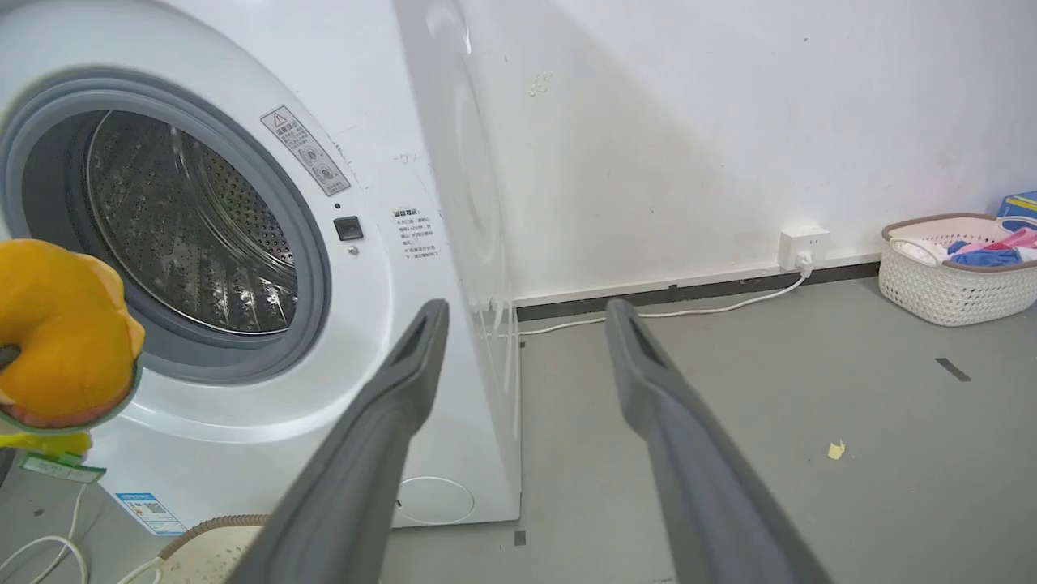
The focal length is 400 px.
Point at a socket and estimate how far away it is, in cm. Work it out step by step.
Pixel: (804, 238)
Edge pixels: (778, 248), (830, 248)
Apparent size = 830 - 778 = 52 px
Actual size ≈ 11.3 cm
Distance = focal length × actual size / apparent size = 400 × 11.3 / 52 = 86.9 cm
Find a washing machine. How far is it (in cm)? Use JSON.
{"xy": [246, 152], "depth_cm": 33.7}
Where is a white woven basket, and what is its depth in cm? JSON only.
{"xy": [959, 294], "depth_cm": 72.3}
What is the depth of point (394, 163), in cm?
32.3
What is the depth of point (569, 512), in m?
0.59
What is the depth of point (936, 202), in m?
0.86
